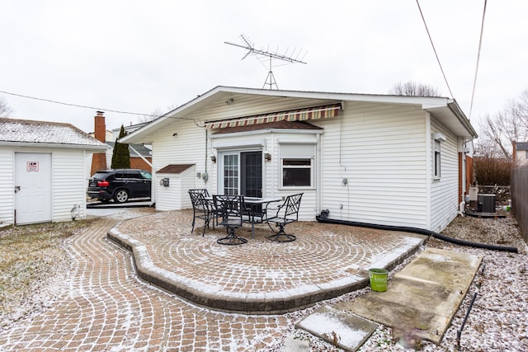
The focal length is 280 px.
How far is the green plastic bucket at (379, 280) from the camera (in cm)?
343.2
